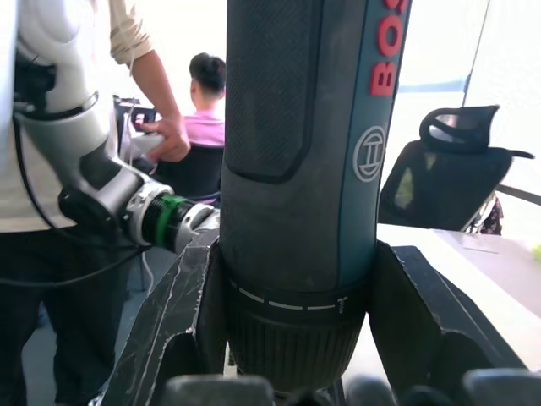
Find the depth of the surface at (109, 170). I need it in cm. About 31.6 cm.
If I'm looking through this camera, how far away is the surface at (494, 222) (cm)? About 110.1 cm.
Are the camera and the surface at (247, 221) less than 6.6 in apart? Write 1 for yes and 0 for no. 1
